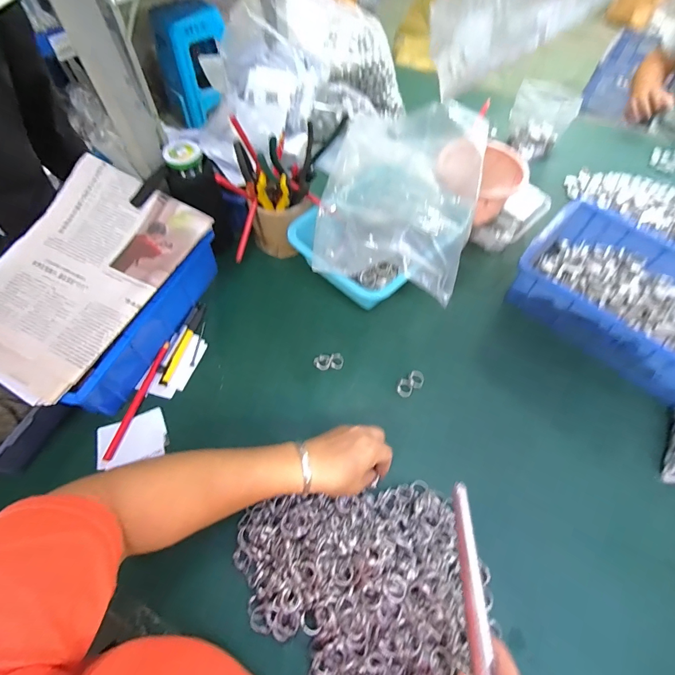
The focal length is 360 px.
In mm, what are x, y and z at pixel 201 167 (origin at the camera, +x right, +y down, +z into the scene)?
(-189, -237, 504)

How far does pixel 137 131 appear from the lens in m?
0.453

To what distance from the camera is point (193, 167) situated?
49.2 cm

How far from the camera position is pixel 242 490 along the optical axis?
336 mm

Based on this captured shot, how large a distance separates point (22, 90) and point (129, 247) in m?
0.839

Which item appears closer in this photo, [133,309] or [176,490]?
[176,490]

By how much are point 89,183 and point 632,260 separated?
79.2cm

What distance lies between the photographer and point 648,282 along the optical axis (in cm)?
53.5

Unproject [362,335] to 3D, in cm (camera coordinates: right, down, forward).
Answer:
(3.7, -0.3, 53.8)

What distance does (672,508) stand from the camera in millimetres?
428

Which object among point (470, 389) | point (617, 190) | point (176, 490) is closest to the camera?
point (176, 490)

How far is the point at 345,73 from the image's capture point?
0.750 meters

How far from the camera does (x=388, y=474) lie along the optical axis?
1.459 feet

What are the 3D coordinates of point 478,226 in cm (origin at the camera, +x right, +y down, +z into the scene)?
(24.8, -19.5, 63.5)

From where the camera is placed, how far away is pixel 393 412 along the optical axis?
0.487m

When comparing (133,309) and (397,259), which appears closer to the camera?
(133,309)

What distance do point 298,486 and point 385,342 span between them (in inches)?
9.82

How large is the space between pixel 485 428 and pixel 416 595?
0.231 m

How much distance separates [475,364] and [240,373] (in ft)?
1.107

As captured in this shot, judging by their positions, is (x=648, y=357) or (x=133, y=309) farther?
(x=648, y=357)

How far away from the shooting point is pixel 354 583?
352 mm

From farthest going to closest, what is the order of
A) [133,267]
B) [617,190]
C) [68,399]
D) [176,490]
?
[617,190], [133,267], [68,399], [176,490]

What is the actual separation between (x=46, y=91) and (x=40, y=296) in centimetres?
88.4
